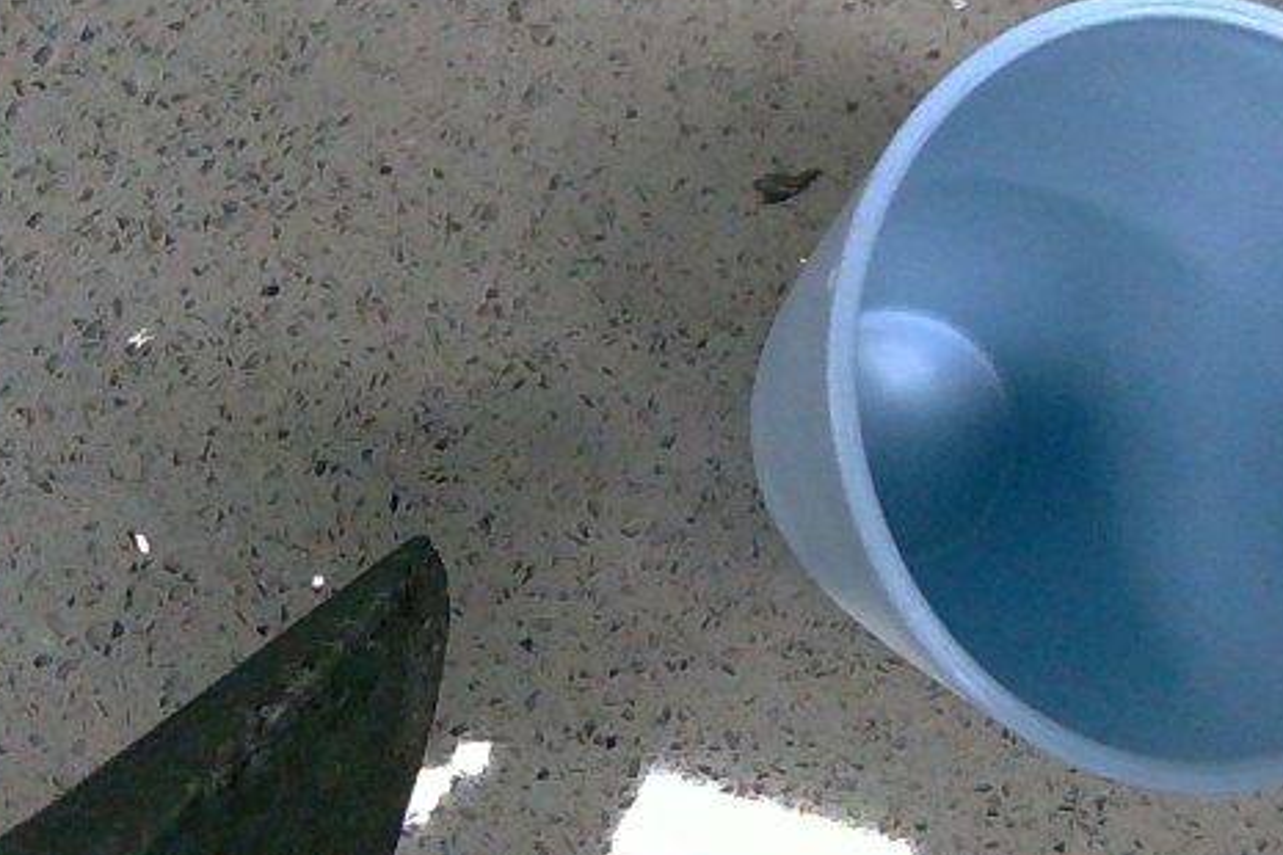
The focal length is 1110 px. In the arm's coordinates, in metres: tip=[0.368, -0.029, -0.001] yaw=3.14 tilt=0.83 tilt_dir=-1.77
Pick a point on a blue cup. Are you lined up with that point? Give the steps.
Blue cup: at (1157, 337)
Spot straight below the gripper: (908, 583)
Gap right in the image ≈ 0.057 m
Gap up in the image ≈ 0.044 m
Image right, in the arm's axes = (cos(yaw), sin(yaw)) = (cos(3.14), sin(3.14)) = (-1.000, 0.002)
Image up, in the arm's axes = (-sin(yaw), cos(yaw)) = (-0.002, -1.000)
Move = gap right × image right + gap up × image up = 0.057 × (-1.000, 0.002) + 0.044 × (-0.002, -1.000) = (-0.057, -0.044) m
New position = tip + move = (0.368, -0.029) + (-0.057, -0.044) = (0.311, -0.073) m
Length of the move = √((-0.057)² + (-0.044)²) = 0.072 m
Lined up (within 0.02 m)? 0.072 ≥ 0.02, so no
